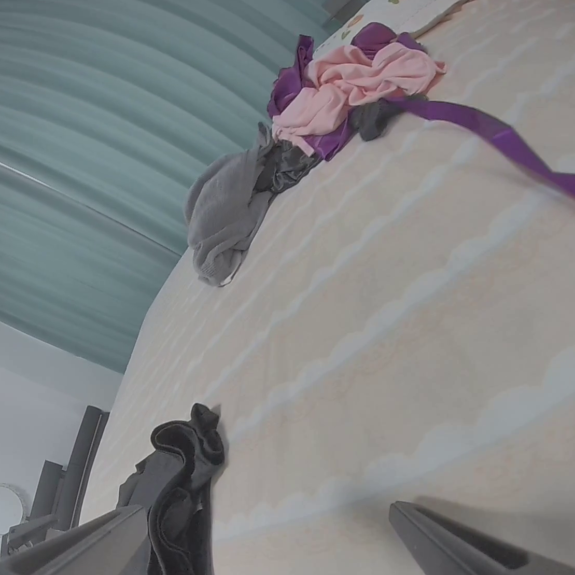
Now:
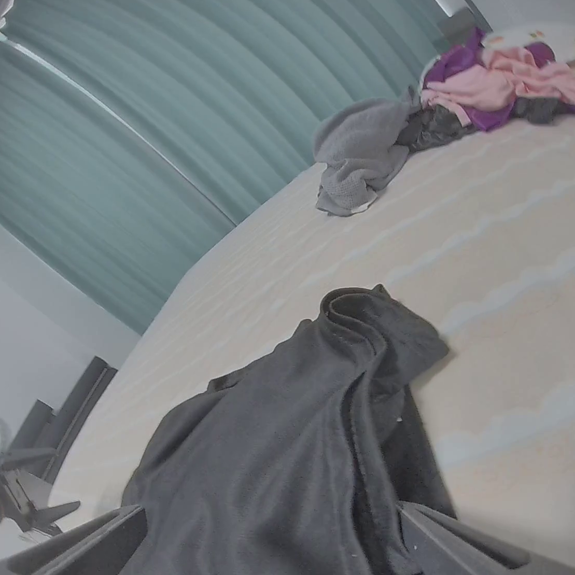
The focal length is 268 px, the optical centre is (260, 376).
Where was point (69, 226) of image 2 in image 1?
[31, 293]
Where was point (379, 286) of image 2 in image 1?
[200, 401]
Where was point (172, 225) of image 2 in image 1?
[124, 269]
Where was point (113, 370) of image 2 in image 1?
[106, 416]
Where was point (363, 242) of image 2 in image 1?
[219, 329]
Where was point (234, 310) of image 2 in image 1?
[160, 384]
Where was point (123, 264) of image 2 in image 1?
[90, 315]
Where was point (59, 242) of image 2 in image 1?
[26, 309]
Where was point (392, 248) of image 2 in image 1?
[227, 343]
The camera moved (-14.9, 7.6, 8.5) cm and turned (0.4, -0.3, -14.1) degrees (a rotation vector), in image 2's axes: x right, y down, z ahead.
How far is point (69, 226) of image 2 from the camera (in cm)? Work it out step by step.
In image 1: (31, 293)
Lens distortion: too large to triangulate
Depth ≈ 175.2 cm
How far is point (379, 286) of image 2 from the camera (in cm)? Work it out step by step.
In image 1: (200, 401)
Lens distortion: too large to triangulate
Depth ≈ 17.9 cm
